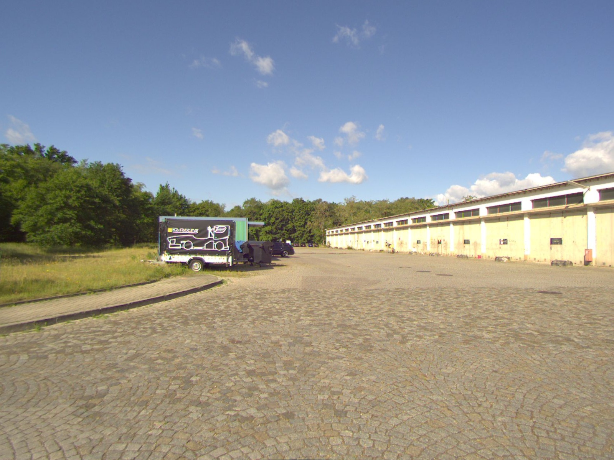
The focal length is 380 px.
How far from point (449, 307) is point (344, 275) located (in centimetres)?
778

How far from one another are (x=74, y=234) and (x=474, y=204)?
47.0m

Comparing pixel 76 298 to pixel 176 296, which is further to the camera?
pixel 176 296

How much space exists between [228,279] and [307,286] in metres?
3.49

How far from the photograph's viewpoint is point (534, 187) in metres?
30.0

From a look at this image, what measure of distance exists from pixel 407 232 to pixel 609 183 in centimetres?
3162

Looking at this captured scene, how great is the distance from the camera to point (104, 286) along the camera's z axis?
1022cm

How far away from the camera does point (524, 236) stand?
31.1 meters

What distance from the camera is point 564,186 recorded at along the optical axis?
27078 millimetres

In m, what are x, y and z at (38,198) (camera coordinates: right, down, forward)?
(-30.66, -3.48, 42.80)

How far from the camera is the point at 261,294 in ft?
34.2

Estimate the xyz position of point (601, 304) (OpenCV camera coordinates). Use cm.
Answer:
(701, 171, 910)

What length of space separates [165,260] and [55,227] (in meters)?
32.2

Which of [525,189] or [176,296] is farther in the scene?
[525,189]

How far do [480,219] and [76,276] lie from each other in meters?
35.6

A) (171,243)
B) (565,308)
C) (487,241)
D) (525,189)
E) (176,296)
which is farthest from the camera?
(487,241)

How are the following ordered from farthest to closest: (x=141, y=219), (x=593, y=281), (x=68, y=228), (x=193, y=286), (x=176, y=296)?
(x=141, y=219) → (x=68, y=228) → (x=593, y=281) → (x=193, y=286) → (x=176, y=296)

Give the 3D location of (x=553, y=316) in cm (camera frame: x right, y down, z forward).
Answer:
(475, 159, 734)

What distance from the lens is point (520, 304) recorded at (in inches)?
352

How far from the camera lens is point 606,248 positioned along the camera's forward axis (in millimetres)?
23977

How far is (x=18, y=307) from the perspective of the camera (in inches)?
304

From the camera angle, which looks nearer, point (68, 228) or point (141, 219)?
point (68, 228)

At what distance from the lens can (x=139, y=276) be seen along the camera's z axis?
12059 millimetres
